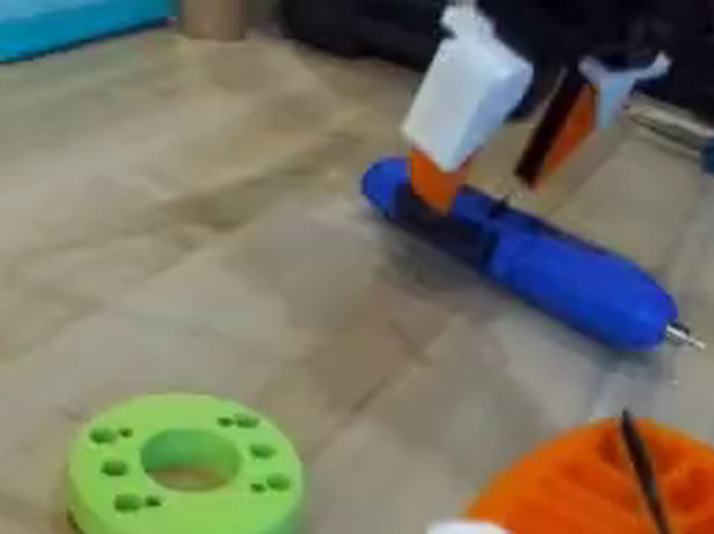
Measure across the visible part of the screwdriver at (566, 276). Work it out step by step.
Real span ≈ 21.2 cm
Edge pixels: (364, 175), (702, 344)
Apparent span = √((702 − 364)² + (344 − 175)²) = 378 px
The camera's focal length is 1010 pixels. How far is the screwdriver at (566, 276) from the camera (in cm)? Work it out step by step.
Depth = focal length × real span ÷ apparent span = 1010 × 21.2 ÷ 378 = 56.6 cm
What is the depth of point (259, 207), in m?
0.582
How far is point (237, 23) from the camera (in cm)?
80.2
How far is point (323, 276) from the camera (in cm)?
53.3
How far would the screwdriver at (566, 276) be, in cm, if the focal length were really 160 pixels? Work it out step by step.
Depth = focal length × real span ÷ apparent span = 160 × 21.2 ÷ 378 = 9.0 cm
